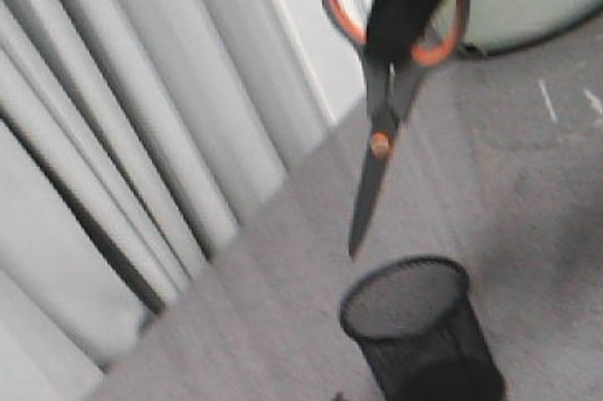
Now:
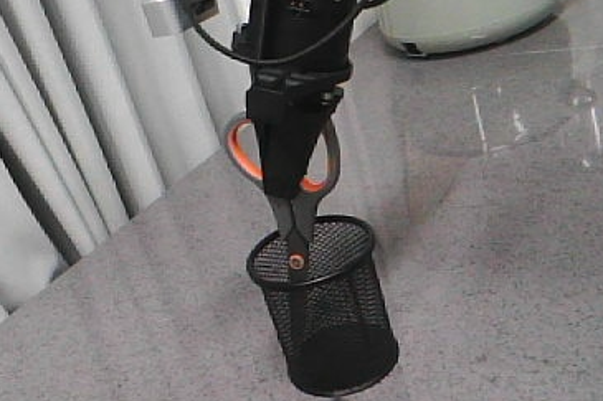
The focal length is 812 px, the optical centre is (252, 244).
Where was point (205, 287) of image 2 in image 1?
[293, 328]
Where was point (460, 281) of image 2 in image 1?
[558, 301]
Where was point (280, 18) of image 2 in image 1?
moved
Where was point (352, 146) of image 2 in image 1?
[424, 161]
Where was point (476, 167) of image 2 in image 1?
[557, 171]
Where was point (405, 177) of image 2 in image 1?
[483, 189]
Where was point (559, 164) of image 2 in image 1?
out of view
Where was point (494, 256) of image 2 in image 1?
[591, 270]
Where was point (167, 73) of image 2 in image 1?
[226, 108]
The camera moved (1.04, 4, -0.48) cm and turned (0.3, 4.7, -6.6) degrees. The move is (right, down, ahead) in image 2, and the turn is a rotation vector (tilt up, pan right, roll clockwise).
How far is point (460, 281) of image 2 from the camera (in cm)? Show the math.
Same point in image 1: (558, 301)
Lens distortion: small
Corrected for the turn = (558, 301) rotated by (-0.3, -4.7, 6.6) degrees = (476, 334)
Shift in y = 334 − 281 = 53 px
Pixels from centre = 334 − 244 = 90 px
Depth = (focal length × move down − pixels from centre × move ahead) ÷ shift = (812 × 4 − 90 × (-0.48)) ÷ 53 = (3248 − (-43.2)) ÷ 53 = 3291.2 ÷ 53 = 62.1 cm
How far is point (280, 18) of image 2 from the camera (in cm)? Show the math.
Same point in image 1: it moved, so can't triangulate
Depth ≈ 46.4 cm
